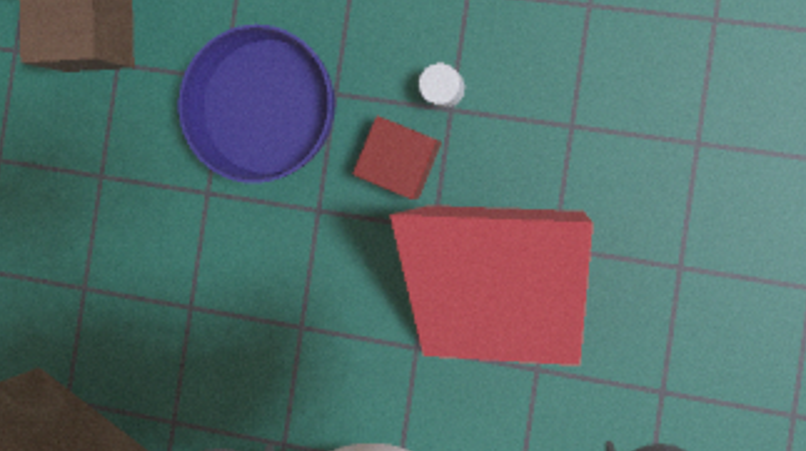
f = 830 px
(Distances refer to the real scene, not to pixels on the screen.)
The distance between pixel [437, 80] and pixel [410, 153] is 3cm.
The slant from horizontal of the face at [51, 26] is 0 deg.
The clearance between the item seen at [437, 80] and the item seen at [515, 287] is 4cm.
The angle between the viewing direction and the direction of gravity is 11 deg.
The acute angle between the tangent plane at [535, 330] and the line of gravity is 38 deg.
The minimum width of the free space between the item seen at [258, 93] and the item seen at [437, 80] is 4cm.
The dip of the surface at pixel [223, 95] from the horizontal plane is 0 deg.
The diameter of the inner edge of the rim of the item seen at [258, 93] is 6cm.
